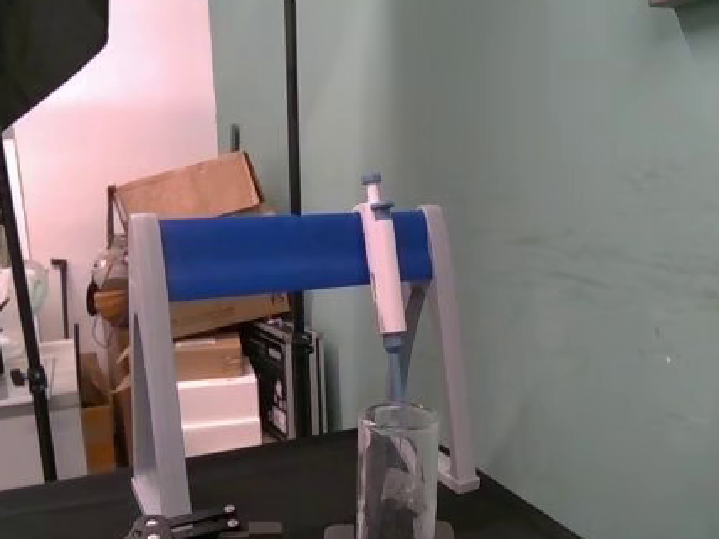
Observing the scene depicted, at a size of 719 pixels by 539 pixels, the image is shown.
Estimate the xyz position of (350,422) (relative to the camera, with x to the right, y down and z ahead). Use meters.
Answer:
(-0.024, 0.396, 1.691)

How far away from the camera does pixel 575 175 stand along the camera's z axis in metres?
0.919

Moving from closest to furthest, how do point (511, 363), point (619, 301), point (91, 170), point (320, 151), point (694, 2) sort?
point (694, 2) < point (619, 301) < point (511, 363) < point (320, 151) < point (91, 170)

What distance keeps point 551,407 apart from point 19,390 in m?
0.897

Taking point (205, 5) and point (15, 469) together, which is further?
point (205, 5)

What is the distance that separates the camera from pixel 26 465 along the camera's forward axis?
3.665 ft

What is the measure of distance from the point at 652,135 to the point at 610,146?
6.6 cm

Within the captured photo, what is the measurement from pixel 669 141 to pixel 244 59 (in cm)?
171.3

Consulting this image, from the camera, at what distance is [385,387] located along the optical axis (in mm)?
1501

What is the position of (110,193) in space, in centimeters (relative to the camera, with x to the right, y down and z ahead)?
(-65.5, -19.7, 173.8)

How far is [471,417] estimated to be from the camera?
118.9 cm

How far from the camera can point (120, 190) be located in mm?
1718

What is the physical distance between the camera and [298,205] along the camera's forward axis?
3.627 feet

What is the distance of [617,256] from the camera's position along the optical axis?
86.0 cm

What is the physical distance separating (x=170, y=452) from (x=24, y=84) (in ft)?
2.738

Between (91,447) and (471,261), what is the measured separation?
4.938 feet

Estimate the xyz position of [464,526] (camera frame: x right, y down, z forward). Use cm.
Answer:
(9.3, 22.9, 57.5)

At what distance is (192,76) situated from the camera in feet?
8.494

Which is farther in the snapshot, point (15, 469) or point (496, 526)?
point (15, 469)

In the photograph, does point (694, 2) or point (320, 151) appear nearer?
point (694, 2)

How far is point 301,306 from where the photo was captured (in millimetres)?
1192

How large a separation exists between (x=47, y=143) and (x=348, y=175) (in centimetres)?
142.2

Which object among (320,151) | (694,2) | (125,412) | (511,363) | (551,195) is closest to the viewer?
(694,2)
